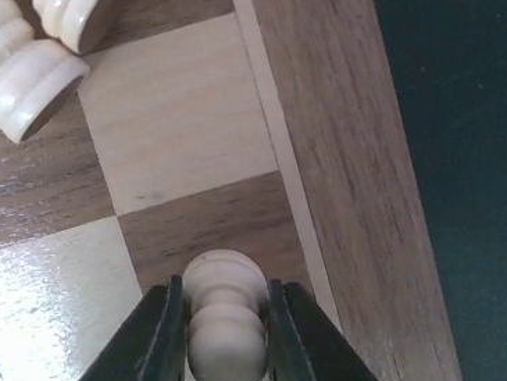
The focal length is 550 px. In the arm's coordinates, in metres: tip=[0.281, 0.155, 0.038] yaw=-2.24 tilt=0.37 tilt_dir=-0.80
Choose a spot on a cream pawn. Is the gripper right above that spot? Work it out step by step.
Cream pawn: at (228, 334)
Spot straight below the gripper: (226, 313)
Offset right in the image ≈ -0.001 m
Offset up in the image ≈ 0.003 m
Image right, in the arm's axes = (cos(yaw), sin(yaw)) = (cos(-2.24), sin(-2.24)) = (-0.620, -0.784)
Image up, in the arm's axes = (-sin(yaw), cos(yaw)) = (0.784, -0.620)
Move = offset right × image right + offset up × image up = -0.001 × (-0.620, -0.784) + 0.003 × (0.784, -0.620) = (0.003, -0.001) m
Goal = tip + move = (0.281, 0.155) + (0.003, -0.001) = (0.284, 0.154) m
Distance to move = √(0.003² + (-0.001)²) = 0.003 m
Lined up (within 0.02 m)? 0.003 < 0.02, so yes
